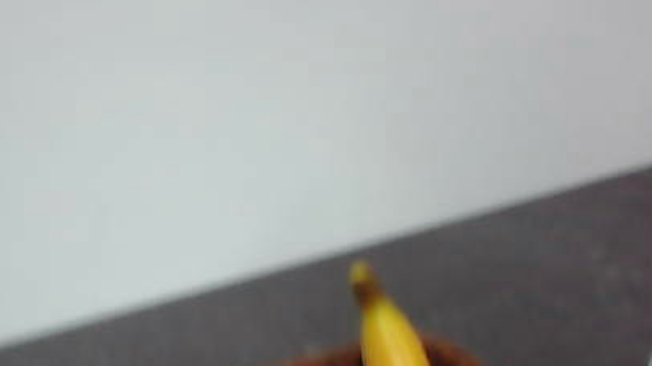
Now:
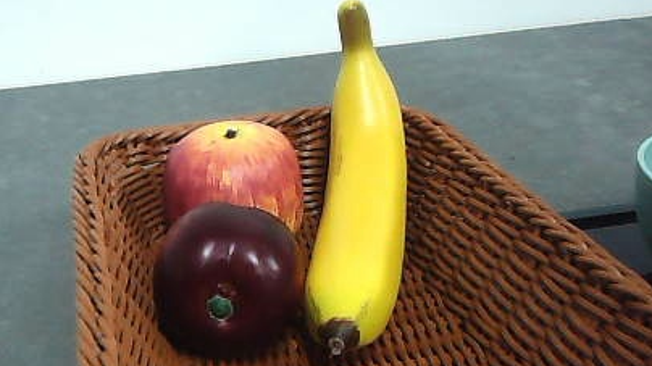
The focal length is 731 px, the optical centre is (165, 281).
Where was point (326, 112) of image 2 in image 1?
[357, 356]
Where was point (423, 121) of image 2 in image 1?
[450, 355]
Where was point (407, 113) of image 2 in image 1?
[433, 349]
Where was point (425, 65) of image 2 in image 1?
[443, 253]
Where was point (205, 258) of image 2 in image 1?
out of view
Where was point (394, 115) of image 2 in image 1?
[418, 357]
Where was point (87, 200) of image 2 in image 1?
out of view
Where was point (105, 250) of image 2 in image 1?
out of view
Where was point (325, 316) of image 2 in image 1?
out of view
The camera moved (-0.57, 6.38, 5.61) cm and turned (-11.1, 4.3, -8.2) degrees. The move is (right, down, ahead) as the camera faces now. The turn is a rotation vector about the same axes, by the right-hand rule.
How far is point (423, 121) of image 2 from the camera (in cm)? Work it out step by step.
Same point in image 1: (450, 355)
Lens distortion: small
Corrected for the turn = (450, 355) rotated by (11.1, -4.3, 8.2) degrees = (384, 248)
Shift in y = 248 − 121 = 127 px
Pixels from centre = 248 − 281 = -33 px
Depth = (focal length × move down − pixels from centre × move ahead) / shift = (731 × 6.38 − (-33) × 5.61) / 127 = (4663.78 − (-185.13)) / 127 = 4848.91 / 127 = 38.2 cm
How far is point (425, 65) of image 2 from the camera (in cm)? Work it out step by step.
Same point in image 1: (443, 253)
Lens distortion: small
Corrected for the turn = (443, 253) rotated by (11.1, -4.3, 8.2) degrees = (398, 148)
Shift in y = 148 − 65 = 83 px
Pixels from centre = 148 − 281 = -133 px
Depth = (focal length × move down − pixels from centre × move ahead) / shift = (731 × 6.38 − (-133) × 5.61) / 83 = (4663.78 − (-746.13)) / 83 = 5409.91 / 83 = 65.2 cm
